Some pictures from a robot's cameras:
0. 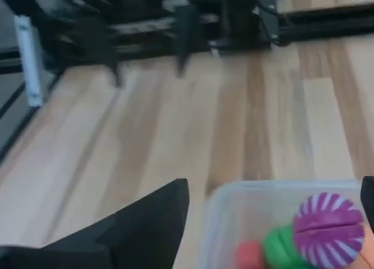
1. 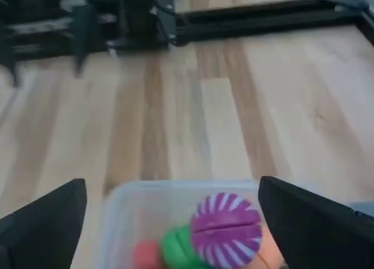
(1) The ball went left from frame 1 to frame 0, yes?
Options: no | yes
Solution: no
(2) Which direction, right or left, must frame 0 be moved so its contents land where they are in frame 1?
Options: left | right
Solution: left
